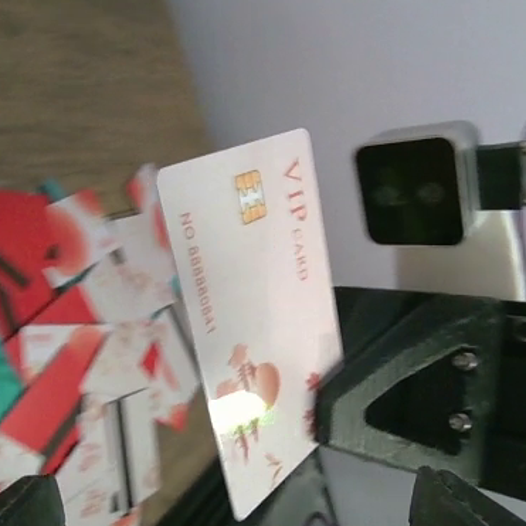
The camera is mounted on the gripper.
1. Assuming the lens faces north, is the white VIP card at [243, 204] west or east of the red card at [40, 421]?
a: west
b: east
b
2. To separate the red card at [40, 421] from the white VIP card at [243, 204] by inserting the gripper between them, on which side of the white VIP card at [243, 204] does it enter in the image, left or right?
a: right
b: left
b
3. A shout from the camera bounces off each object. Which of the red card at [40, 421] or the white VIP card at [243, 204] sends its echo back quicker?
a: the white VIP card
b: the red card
a
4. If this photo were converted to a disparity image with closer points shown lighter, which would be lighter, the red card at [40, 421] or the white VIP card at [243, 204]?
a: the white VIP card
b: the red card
a
